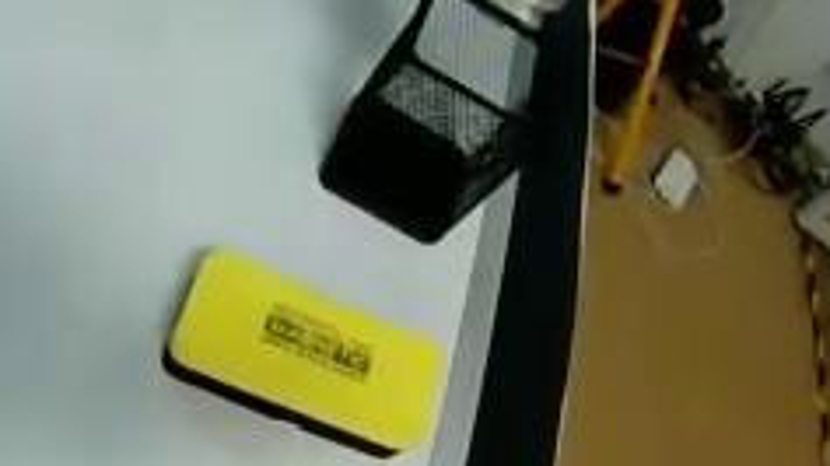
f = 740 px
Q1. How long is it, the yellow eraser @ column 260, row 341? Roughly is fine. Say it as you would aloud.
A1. four inches

